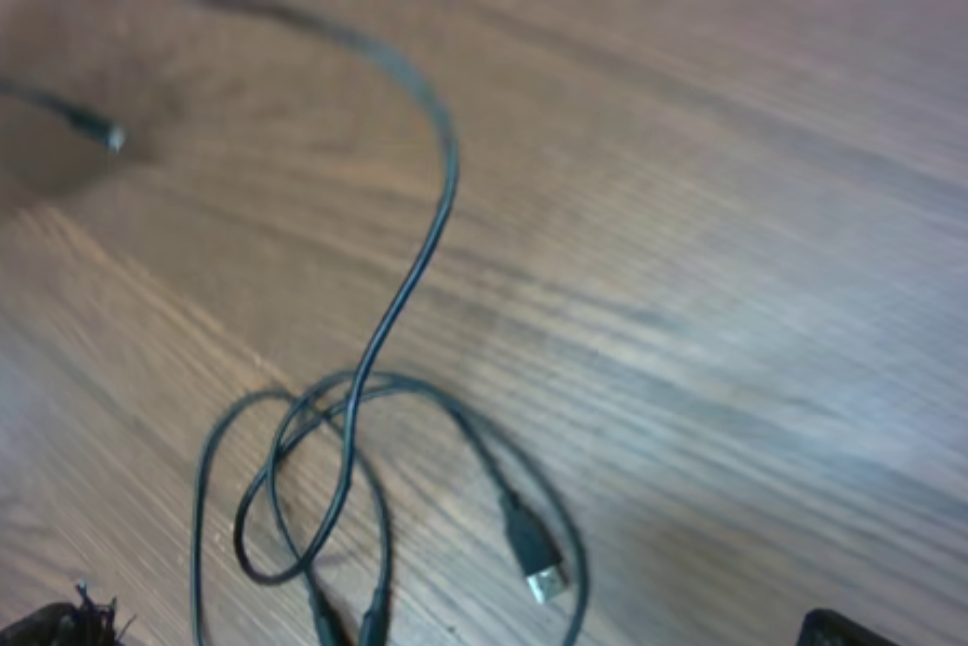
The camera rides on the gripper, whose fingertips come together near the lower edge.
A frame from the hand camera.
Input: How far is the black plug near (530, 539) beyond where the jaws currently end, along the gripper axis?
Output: 18.0 centimetres.
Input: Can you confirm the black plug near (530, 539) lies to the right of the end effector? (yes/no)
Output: Yes.
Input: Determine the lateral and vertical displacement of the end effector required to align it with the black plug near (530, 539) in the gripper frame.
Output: 3.2 centimetres to the right and 11.7 centimetres down.
